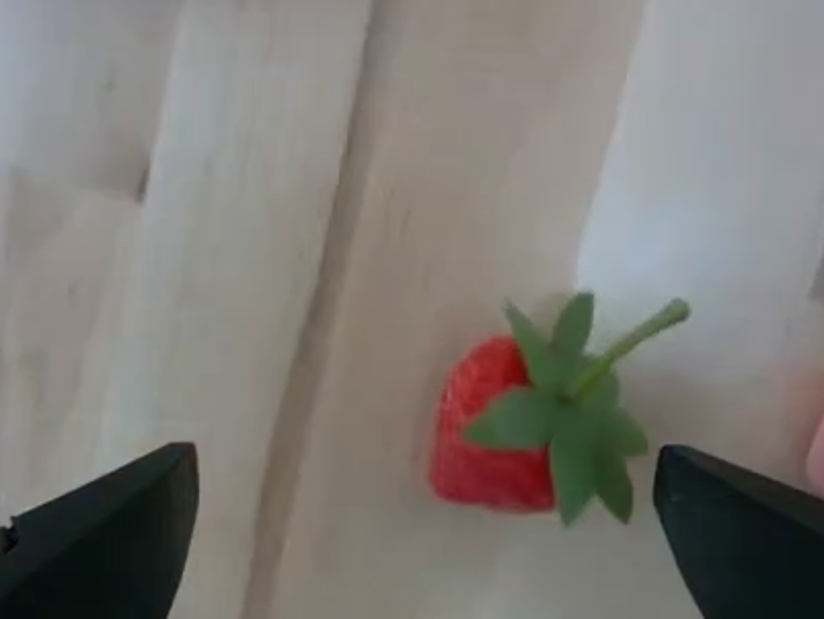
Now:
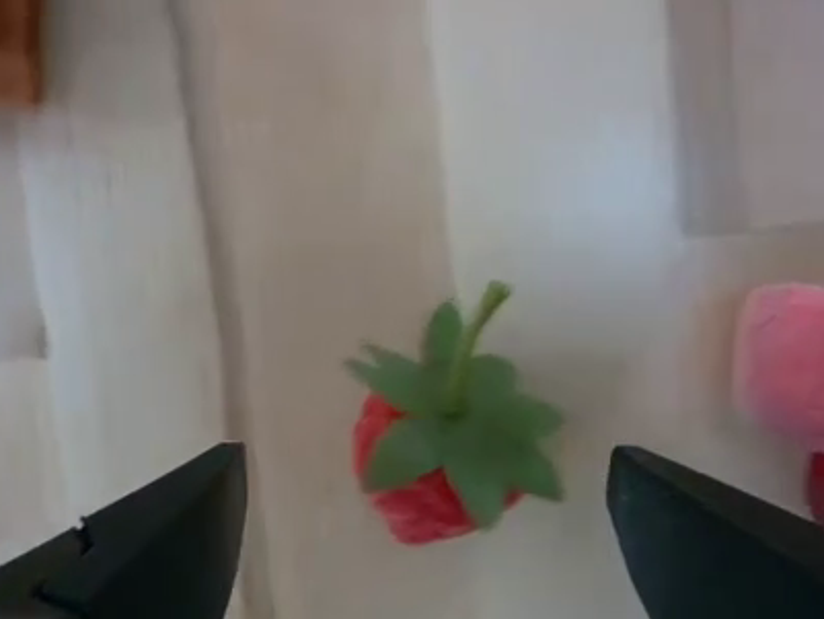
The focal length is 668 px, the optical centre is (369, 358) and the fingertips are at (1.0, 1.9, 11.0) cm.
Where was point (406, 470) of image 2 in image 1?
[504, 433]
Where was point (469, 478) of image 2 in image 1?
[564, 467]
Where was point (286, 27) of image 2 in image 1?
out of view
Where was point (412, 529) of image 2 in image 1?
[479, 490]
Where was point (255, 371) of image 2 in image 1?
[350, 292]
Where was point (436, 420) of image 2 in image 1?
[552, 400]
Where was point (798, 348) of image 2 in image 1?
out of view
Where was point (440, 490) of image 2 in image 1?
[535, 467]
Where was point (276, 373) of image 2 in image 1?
[370, 301]
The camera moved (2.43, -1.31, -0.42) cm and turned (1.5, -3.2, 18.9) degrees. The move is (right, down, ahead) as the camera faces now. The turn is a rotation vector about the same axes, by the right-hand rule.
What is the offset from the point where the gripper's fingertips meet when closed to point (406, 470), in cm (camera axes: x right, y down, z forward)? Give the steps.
Match in image 1: (504, 433)
Lens distortion: small
With the camera's turn undone = (504, 433) rotated by (-1.5, 3.2, -18.9) degrees = (563, 397)
Disparity in x = 563 - 406 = 157 px
Pixels from centre = 563 - 369 = 194 px
Depth = (focal length * move right - pixels from centre * move ahead) / disparity = (668 * 2.43 - 194 * (-0.42)) / 157 = (1623.24 - (-81.48)) / 157 = 1704.72 / 157 = 10.9 cm
Right of the camera = (x - centre x) * depth / focal length = (406 - 369) * 10.9 / 668 = 0.6 cm
Down from the camera = (y - centre y) * depth / focal length = (470 - 358) * 10.9 / 668 = 1.8 cm
Offset = (right, down, depth) - fingertips = (0.6, 1.8, 10.9) - (1.0, 1.9, 11.0) = (-0.4, -0.1, -0.1) cm
Between the fingers? yes
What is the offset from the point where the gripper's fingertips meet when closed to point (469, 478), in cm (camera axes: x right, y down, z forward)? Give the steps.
Match in image 1: (564, 467)
Lens distortion: small
With the camera's turn undone = (564, 467) rotated by (-1.5, 3.2, -18.9) degrees = (634, 410)
Disparity in x = 634 - 469 = 165 px
Pixels from centre = 634 - 369 = 265 px
Depth = (focal length * move right - pixels from centre * move ahead) / disparity = (668 * 2.43 - 265 * (-0.42)) / 165 = (1623.24 - (-111.3)) / 165 = 1734.54 / 165 = 10.5 cm
Right of the camera = (x - centre x) * depth / focal length = (469 - 369) * 10.5 / 668 = 1.6 cm
Down from the camera = (y - centre y) * depth / focal length = (478 - 358) * 10.5 / 668 = 1.9 cm
Offset = (right, down, depth) - fingertips = (1.6, 1.9, 10.5) - (1.0, 1.9, 11.0) = (0.6, 0.0, -0.5) cm
Between the fingers? yes
